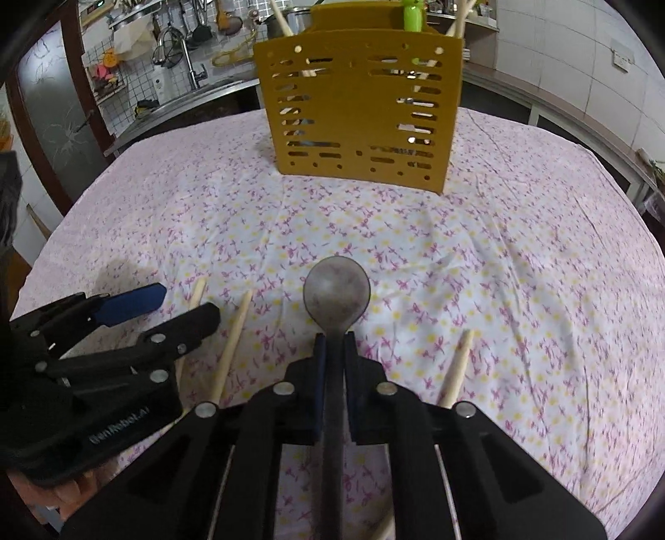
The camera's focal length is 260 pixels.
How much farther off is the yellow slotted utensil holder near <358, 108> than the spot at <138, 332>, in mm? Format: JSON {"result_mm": 23}
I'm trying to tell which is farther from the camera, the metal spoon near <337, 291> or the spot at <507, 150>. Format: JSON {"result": "spot at <507, 150>"}
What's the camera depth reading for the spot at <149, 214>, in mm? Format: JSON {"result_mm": 213}
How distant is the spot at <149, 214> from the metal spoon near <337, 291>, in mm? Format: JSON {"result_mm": 224}
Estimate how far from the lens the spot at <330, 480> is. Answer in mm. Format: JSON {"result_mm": 80}
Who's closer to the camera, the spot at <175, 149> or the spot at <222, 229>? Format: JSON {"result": "spot at <222, 229>"}
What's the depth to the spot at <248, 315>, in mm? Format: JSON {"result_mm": 139}
